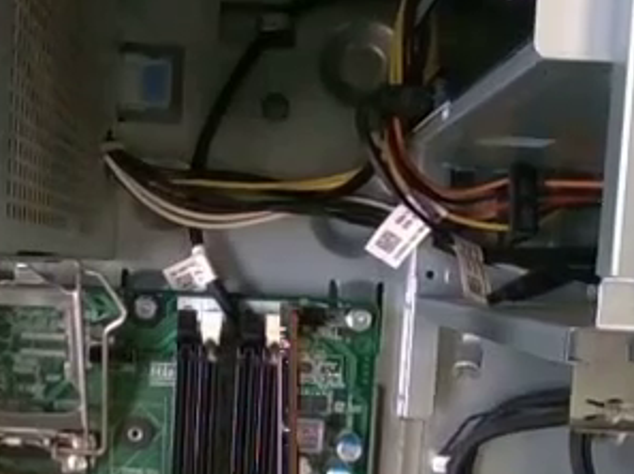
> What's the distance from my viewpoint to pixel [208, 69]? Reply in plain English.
Relative to the camera, pixel [208, 69] sits at a depth of 0.294 metres.
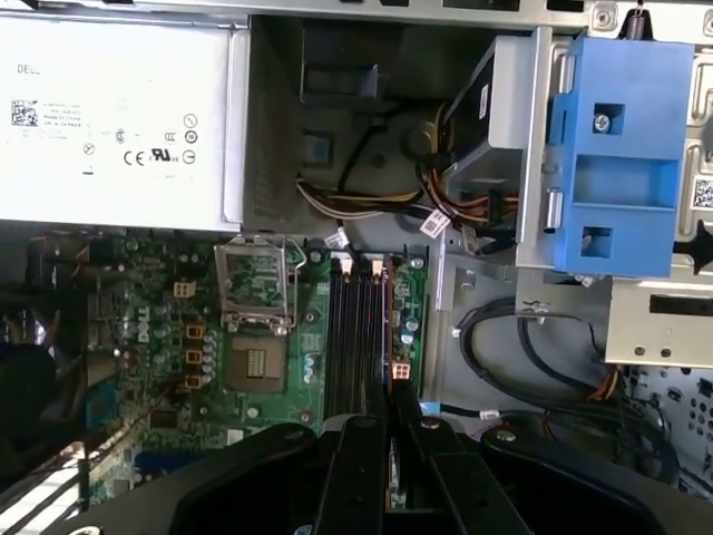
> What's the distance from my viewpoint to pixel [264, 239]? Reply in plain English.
Relative to the camera, pixel [264, 239] sits at a depth of 0.286 metres.
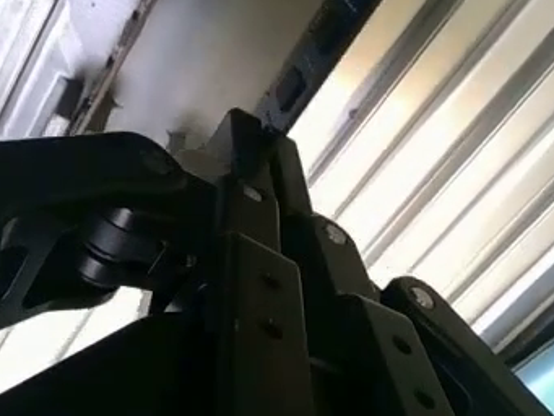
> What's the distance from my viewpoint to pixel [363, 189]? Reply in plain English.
Relative to the camera, pixel [363, 189] sits at a depth of 0.228 metres.
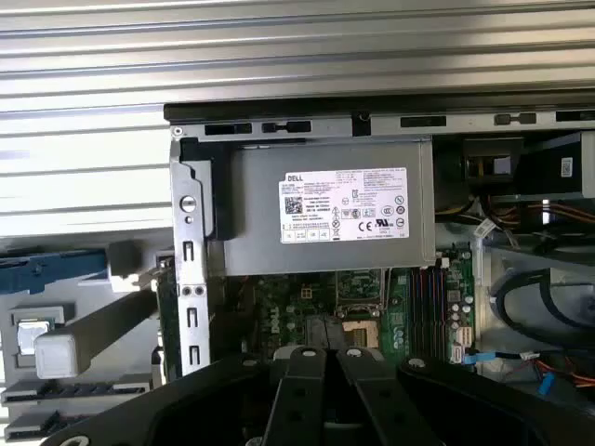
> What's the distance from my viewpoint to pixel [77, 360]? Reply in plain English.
Relative to the camera, pixel [77, 360] sits at a depth of 0.239 metres.
